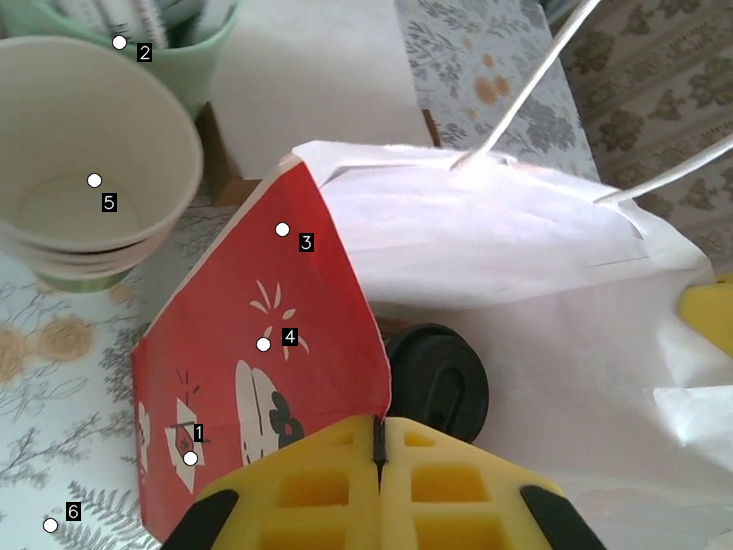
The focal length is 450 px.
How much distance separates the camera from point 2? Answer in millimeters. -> 190
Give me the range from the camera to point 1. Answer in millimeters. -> 190
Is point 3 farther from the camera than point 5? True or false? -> false
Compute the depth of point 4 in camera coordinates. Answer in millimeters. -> 127
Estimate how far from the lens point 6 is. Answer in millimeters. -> 259
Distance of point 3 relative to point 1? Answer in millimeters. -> 132
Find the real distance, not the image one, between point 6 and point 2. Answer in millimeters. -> 268
